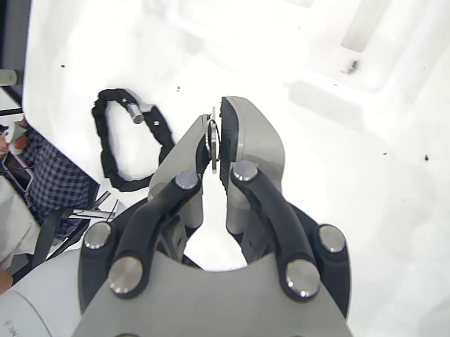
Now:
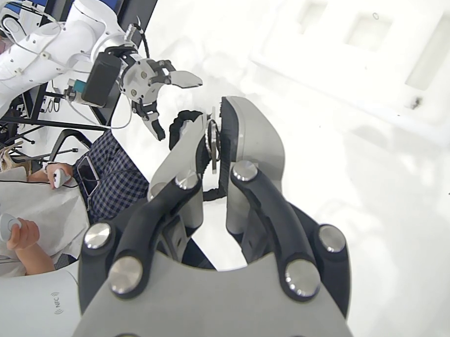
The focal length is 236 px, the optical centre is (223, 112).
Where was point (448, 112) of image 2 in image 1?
[386, 76]
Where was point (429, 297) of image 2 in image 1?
[368, 247]
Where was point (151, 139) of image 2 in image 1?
[75, 125]
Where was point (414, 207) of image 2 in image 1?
[352, 169]
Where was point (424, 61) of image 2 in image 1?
[362, 17]
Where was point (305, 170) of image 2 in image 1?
hidden
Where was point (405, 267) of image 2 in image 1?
[345, 224]
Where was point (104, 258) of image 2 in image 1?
on the gripper
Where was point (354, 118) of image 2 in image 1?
[291, 84]
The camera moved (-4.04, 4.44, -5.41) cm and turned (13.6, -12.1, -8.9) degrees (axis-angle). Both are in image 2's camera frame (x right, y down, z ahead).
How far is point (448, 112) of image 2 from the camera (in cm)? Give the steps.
Same point in image 1: (386, 76)
Lens distortion: too large to triangulate
Estimated depth ≈ 24.7 cm
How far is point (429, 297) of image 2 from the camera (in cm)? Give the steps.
Same point in image 1: (368, 247)
Lens distortion: too large to triangulate
Estimated depth ≈ 25.3 cm
